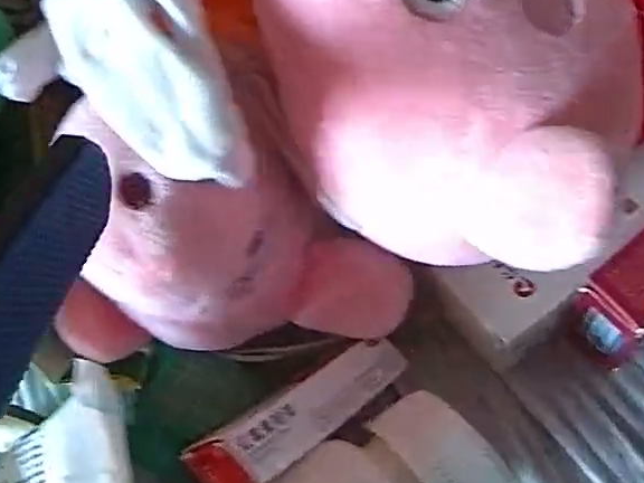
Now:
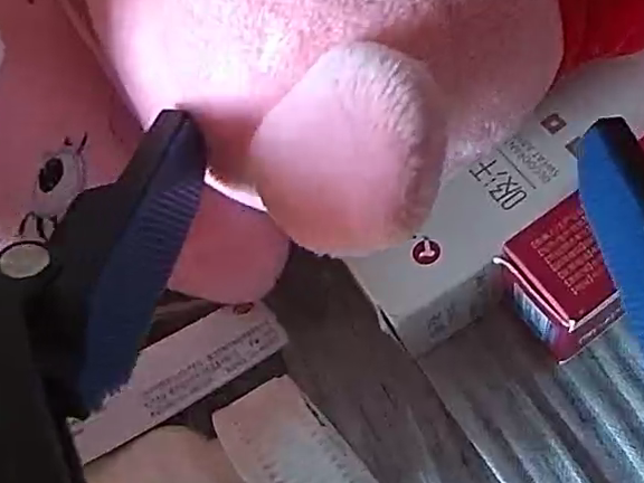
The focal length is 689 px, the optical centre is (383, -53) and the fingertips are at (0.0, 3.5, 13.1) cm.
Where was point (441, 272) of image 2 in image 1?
[537, 302]
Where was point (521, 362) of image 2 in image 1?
[583, 370]
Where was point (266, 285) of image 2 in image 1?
[396, 321]
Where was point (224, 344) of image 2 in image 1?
[364, 371]
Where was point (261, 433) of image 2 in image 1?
[424, 435]
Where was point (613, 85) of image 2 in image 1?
out of view
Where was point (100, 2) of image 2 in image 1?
[309, 98]
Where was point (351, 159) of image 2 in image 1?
[559, 213]
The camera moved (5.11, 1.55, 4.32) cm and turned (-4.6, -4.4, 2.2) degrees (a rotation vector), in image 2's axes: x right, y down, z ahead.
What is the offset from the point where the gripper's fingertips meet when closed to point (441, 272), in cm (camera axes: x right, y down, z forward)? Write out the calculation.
Same point in image 1: (537, 302)
Lens distortion: too large to triangulate
Estimated depth ≈ 14.3 cm
Right of the camera ≈ 1.3 cm
Down from the camera ≈ 7.3 cm
From the fingertips = (right, down, depth) - fingertips = (1.3, 7.3, 14.3) - (0.0, 3.5, 13.1) = (1.3, 3.8, 1.2) cm
Between the fingers? no
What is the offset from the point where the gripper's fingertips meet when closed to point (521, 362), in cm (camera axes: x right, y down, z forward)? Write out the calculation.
Same point in image 1: (583, 370)
Lens distortion: too large to triangulate
Estimated depth ≈ 15.1 cm
Right of the camera ≈ 3.5 cm
Down from the camera ≈ 10.7 cm
From the fingertips = (right, down, depth) - fingertips = (3.5, 10.7, 15.1) - (0.0, 3.5, 13.1) = (3.5, 7.2, 2.0) cm
Between the fingers? no
